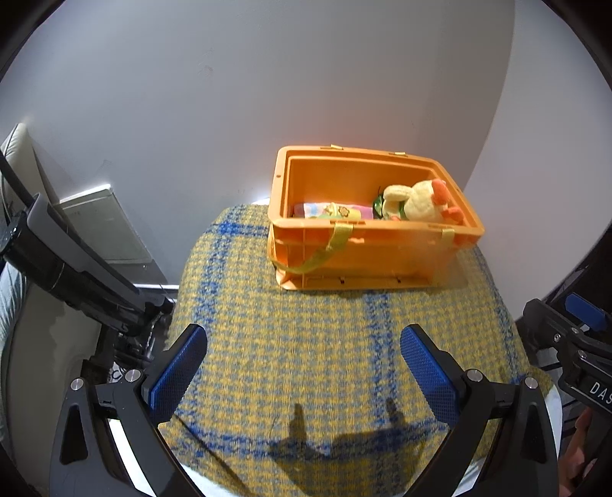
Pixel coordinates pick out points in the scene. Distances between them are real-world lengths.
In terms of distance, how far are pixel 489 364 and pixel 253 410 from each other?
35.2cm

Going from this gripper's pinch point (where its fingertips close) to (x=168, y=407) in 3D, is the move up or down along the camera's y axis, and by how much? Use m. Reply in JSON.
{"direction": "down", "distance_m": 0.026}

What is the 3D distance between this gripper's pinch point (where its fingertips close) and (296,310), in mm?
214

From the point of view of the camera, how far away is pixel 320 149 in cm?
36.7

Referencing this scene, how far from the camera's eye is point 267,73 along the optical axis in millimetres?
326

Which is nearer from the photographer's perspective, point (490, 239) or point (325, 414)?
point (325, 414)

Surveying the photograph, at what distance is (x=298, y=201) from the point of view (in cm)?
43.5

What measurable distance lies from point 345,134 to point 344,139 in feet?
0.039

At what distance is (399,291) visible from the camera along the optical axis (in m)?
0.346

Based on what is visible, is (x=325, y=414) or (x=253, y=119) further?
(x=253, y=119)

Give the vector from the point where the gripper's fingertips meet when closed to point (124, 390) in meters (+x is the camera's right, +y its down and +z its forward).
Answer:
(-0.066, 0.015, -0.074)

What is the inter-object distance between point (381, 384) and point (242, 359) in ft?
0.618

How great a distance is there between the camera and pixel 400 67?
275 millimetres

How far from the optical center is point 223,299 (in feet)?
1.153

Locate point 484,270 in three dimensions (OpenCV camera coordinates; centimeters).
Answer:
(35.3, 2.7, 36.1)

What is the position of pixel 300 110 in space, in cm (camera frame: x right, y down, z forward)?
(-0.7, -27.2, 37.7)

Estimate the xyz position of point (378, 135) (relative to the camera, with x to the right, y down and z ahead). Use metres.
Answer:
(0.140, -0.230, 0.388)

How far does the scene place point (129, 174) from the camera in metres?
0.518

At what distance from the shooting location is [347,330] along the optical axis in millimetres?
316

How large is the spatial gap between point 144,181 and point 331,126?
537 millimetres

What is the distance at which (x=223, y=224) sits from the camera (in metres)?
0.459

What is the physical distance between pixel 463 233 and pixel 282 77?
1.267 ft

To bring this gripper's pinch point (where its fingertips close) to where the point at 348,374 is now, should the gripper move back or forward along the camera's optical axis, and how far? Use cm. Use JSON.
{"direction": "forward", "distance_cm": 14.6}

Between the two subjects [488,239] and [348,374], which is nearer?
[348,374]

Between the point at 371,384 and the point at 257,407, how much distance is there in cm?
14.9
